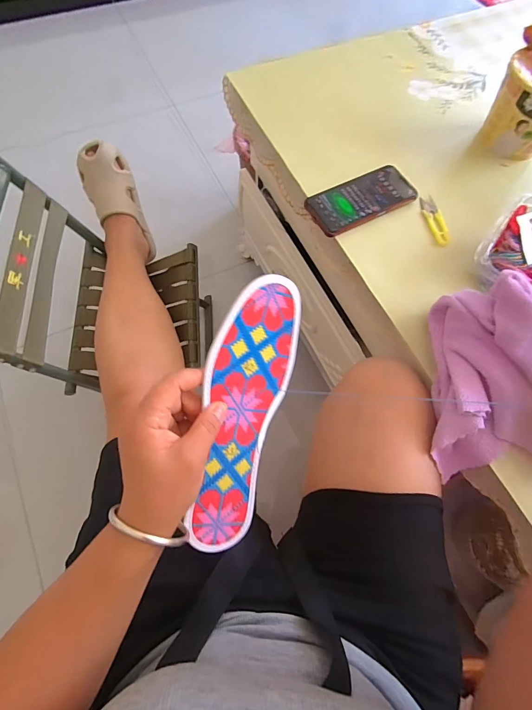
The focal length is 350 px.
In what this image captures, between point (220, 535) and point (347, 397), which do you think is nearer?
point (220, 535)

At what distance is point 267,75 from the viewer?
1.954 feet

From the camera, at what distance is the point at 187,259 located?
761mm

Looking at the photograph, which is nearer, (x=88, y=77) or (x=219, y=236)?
(x=219, y=236)

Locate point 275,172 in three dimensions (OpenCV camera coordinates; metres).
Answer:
(0.016, -0.319, 0.618)

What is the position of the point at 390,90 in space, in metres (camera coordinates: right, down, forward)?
(0.223, -0.473, 0.633)

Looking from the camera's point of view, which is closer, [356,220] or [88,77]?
[356,220]

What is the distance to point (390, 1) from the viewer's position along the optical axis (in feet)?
5.65

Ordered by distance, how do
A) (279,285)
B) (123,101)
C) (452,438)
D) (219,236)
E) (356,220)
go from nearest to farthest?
(279,285) < (452,438) < (356,220) < (219,236) < (123,101)

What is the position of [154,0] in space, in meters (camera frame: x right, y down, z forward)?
(-0.534, -1.693, 1.689)

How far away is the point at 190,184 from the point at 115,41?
966mm

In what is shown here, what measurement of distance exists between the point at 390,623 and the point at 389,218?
514mm

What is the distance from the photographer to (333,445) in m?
0.43

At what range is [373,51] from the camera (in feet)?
2.27

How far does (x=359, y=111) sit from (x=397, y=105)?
77 mm

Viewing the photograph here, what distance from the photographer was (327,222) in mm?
512

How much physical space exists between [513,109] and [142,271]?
2.264 ft

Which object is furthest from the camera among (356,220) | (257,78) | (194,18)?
(194,18)

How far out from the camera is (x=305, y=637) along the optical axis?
0.32 metres

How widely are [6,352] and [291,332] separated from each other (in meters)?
0.44

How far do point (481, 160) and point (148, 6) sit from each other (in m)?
1.95

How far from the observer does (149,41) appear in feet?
5.19

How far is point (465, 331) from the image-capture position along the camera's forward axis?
416 mm
